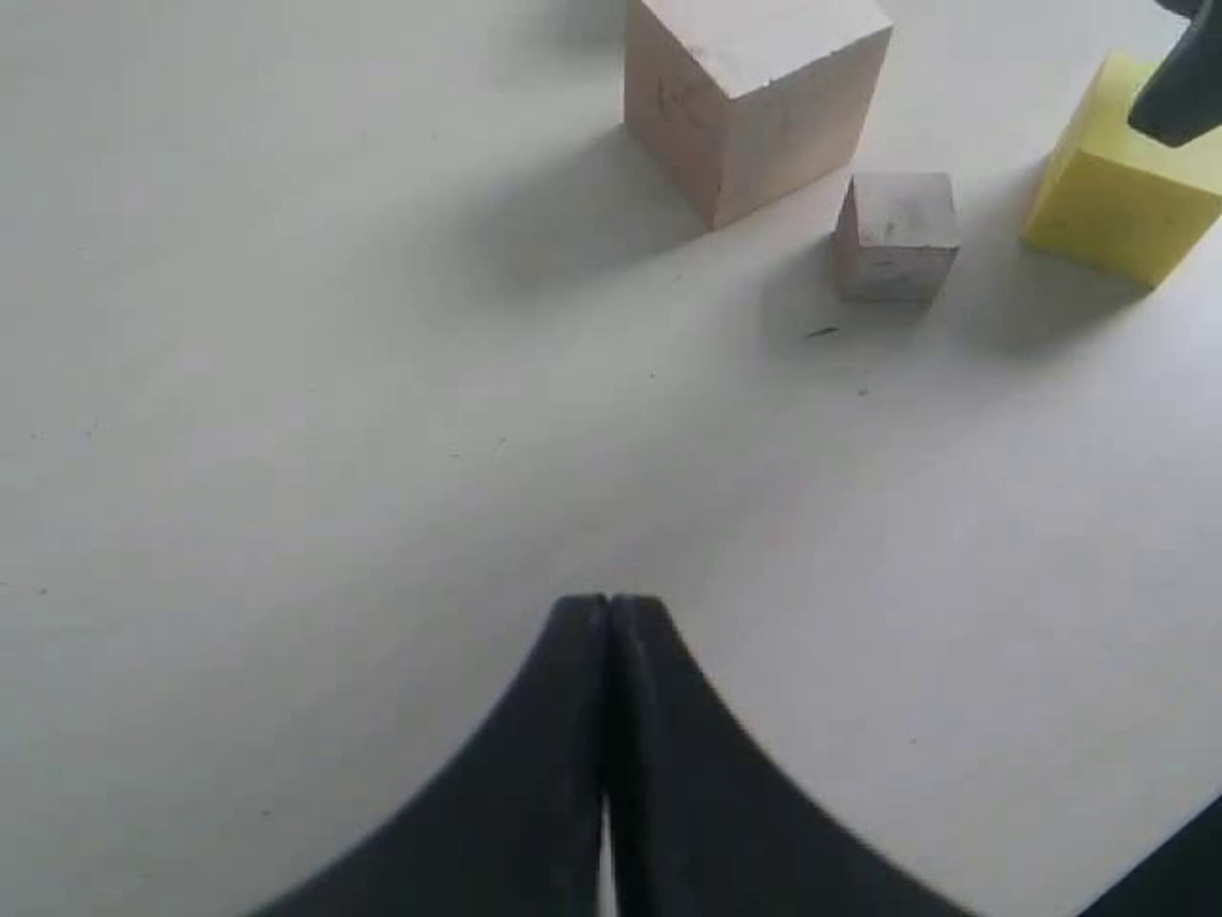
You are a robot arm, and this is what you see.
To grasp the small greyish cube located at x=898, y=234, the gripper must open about 5.4 centimetres.
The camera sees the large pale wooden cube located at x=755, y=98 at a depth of 36.8 centimetres.
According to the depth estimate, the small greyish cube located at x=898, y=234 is 38.2 centimetres from the camera.
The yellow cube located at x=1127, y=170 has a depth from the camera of 37.3 centimetres.
